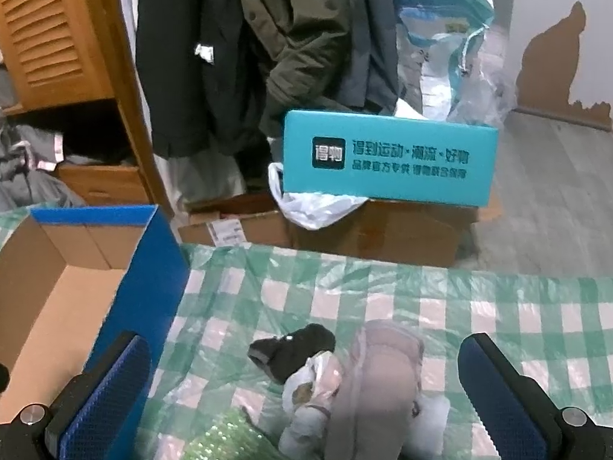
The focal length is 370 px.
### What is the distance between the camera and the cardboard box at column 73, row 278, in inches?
17.8 in

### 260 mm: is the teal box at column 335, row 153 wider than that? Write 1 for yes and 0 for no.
0

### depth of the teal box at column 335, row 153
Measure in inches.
22.3 in

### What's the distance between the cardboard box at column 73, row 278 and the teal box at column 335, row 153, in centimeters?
43.5 cm

